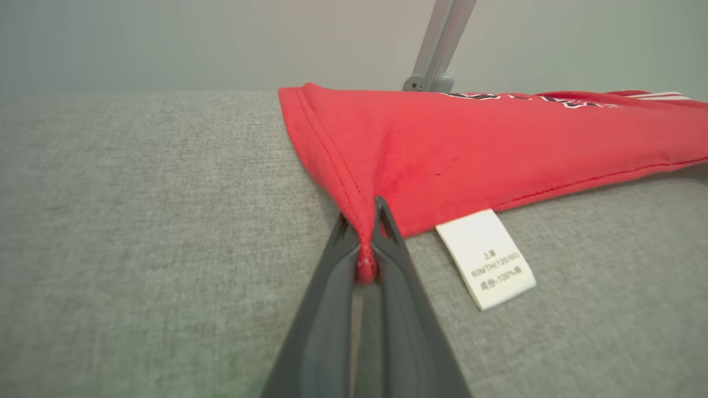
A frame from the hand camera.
By my estimate, the slanted metal strut located at column 442, row 38 is 17.8 inches from the camera.
In this image, the depth of the red garment located at column 470, row 149 is roughly 5.3 inches.
From the camera's viewpoint, the closer of the surface at column 189, row 377 and the white care label located at column 487, row 258 is the surface at column 189, row 377.
As for the surface at column 105, row 160 and the surface at column 342, row 245, the farther away is the surface at column 105, row 160.
A string stretched from the white care label located at column 487, row 258 to the red garment located at column 470, row 149 would measure 2.4 inches.
